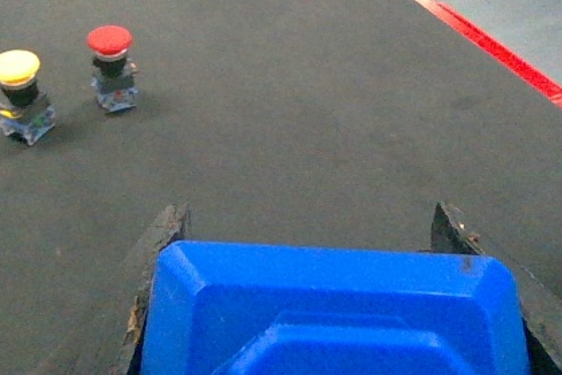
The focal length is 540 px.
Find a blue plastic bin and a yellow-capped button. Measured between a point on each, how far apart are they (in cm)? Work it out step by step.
Blue plastic bin: at (332, 339), depth: about 5.9 cm
Yellow-capped button: at (20, 94), depth: about 45.4 cm
Difference across the image: about 21.3 cm
Depth difference = 45.4 - 5.9 = 39.5 cm
Straight-line distance = sqrt(difference across the image^2 + depth difference^2) = sqrt(21.3^2 + 39.5^2) = 44.9 cm
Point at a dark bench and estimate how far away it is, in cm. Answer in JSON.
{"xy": [265, 30], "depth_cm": 67.8}
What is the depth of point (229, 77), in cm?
59.2
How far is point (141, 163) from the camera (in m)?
0.478
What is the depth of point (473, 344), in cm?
6.9
